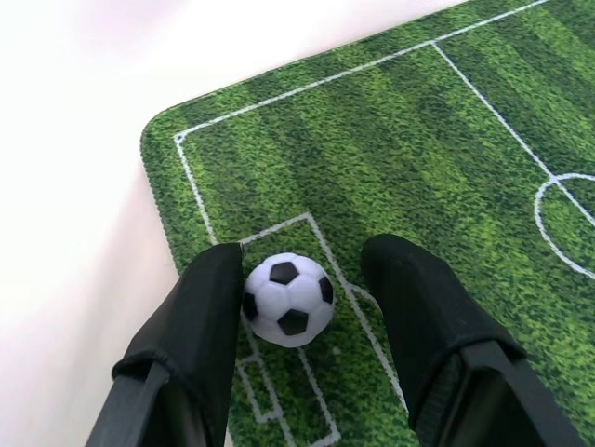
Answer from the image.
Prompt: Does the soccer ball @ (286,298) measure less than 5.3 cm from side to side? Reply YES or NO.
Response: YES

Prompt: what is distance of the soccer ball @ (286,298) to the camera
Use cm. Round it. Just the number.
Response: 8

